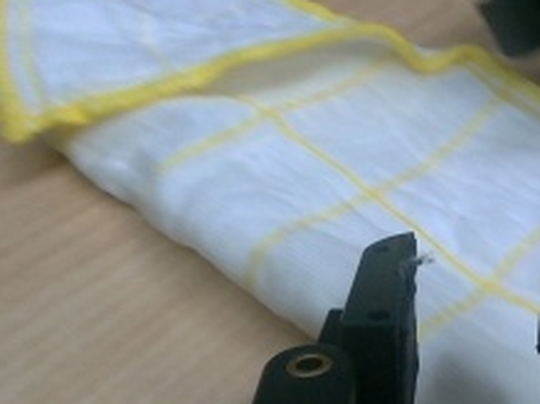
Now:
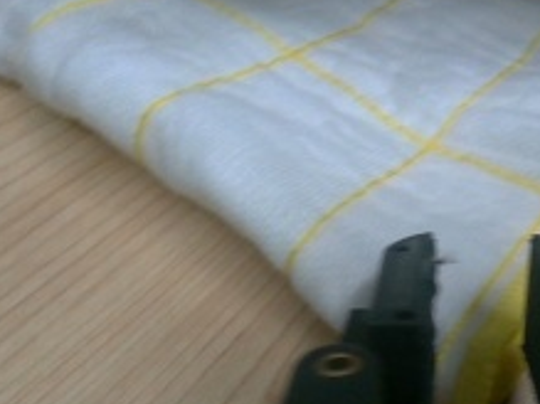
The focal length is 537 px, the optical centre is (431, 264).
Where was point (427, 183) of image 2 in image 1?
[487, 321]
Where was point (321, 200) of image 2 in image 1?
hidden
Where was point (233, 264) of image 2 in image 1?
hidden
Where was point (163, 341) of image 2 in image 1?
out of view
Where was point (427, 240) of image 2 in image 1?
moved
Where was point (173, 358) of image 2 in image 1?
out of view
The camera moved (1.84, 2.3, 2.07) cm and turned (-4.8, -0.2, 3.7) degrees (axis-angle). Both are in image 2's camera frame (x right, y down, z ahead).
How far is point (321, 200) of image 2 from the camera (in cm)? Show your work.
In image 1: hidden, so can't triangulate
Depth ≈ 11.2 cm
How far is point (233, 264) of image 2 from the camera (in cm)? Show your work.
In image 1: hidden, so can't triangulate
Depth ≈ 12.4 cm
